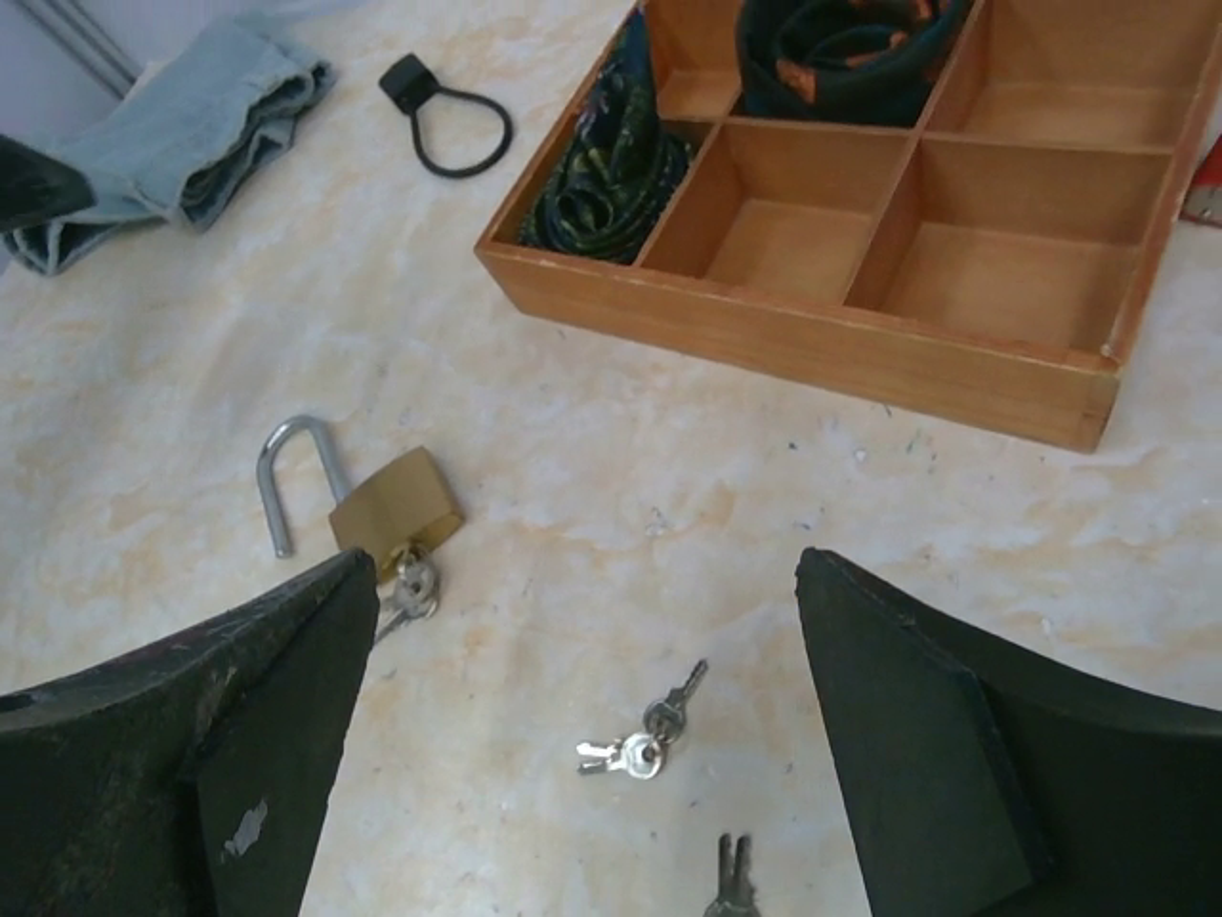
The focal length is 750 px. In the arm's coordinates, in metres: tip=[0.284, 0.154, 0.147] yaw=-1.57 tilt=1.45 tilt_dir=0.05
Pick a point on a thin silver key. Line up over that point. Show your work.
Thin silver key: pixel (663, 717)
Where the gripper would land: (740, 719)
Gap right in the picture ≈ -0.027 m
Gap up in the picture ≈ 0.003 m
Picture right, in the arm's axes = (cos(yaw), sin(yaw)) = (cos(-1.57), sin(-1.57)) = (0.001, -1.000)
Picture up, in the arm's axes = (-sin(yaw), cos(yaw)) = (1.000, 0.001)
Move = gap right × picture right + gap up × picture up = -0.027 × (0.001, -1.000) + 0.003 × (1.000, 0.001) = (0.003, 0.027) m
New position = tip + move = (0.284, 0.154) + (0.003, 0.027) = (0.287, 0.181) m
Distance to move = √(0.003² + 0.027²) = 0.027 m
Already lined up (within 0.02 m)? 0.027 ≥ 0.02, so no
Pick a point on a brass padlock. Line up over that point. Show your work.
Brass padlock: pixel (405, 507)
Where the gripper would land: (740, 719)
Gap right in the picture ≈ -0.135 m
Gap up in the picture ≈ 0.098 m
Picture right, in the arm's axes = (cos(yaw), sin(yaw)) = (cos(-1.57), sin(-1.57)) = (0.001, -1.000)
Picture up, in the arm's axes = (-sin(yaw), cos(yaw)) = (1.000, 0.001)
Move = gap right × picture right + gap up × picture up = -0.135 × (0.001, -1.000) + 0.098 × (1.000, 0.001) = (0.098, 0.135) m
New position = tip + move = (0.284, 0.154) + (0.098, 0.135) = (0.382, 0.289) m
Distance to move = √(0.098² + 0.135²) = 0.167 m
Already lined up (within 0.02 m)? 0.167 ≥ 0.02, so no
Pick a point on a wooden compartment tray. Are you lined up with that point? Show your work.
Wooden compartment tray: pixel (957, 266)
Where the gripper would land: (740, 719)
Gap right in the picture ≈ 0.107 m
Gap up in the picture ≈ 0.164 m
Picture right, in the arm's axes = (cos(yaw), sin(yaw)) = (cos(-1.57), sin(-1.57)) = (0.001, -1.000)
Picture up, in the arm's axes = (-sin(yaw), cos(yaw)) = (1.000, 0.001)
Move = gap right × picture right + gap up × picture up = 0.107 × (0.001, -1.000) + 0.164 × (1.000, 0.001) = (0.164, -0.107) m
New position = tip + move = (0.284, 0.154) + (0.164, -0.107) = (0.448, 0.047) m
Distance to move = √(0.164² + (-0.107)²) = 0.196 m
Lined up (within 0.02 m)? 0.196 ≥ 0.02, so no
